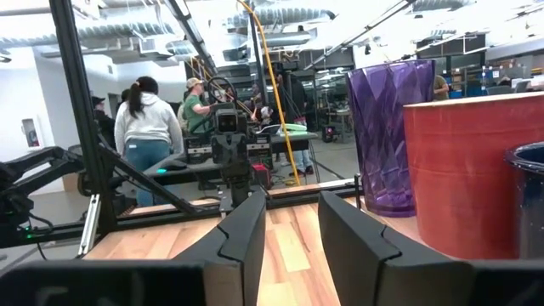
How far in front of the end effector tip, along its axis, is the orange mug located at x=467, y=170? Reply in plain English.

The gripper's remaining advance to be level with the orange mug located at x=467, y=170 is 3.3 in.

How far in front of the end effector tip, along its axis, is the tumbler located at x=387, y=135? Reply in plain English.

The gripper's remaining advance to be level with the tumbler located at x=387, y=135 is 7.1 in.

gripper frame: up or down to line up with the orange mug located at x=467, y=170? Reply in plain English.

For pointing at the orange mug located at x=467, y=170, the required vertical shift in the end effector's frame is down.

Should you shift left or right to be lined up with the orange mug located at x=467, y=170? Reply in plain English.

With the gripper as reference, the orange mug located at x=467, y=170 sits to the right.

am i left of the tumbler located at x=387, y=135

yes

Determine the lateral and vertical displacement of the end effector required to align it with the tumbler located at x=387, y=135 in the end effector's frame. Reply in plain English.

Aligning the claw with the tumbler located at x=387, y=135 in the end effector's frame takes 4.3 in right and 1.0 in down.

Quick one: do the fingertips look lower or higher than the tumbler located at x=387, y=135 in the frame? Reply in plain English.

The fingertips are lower in the frame.

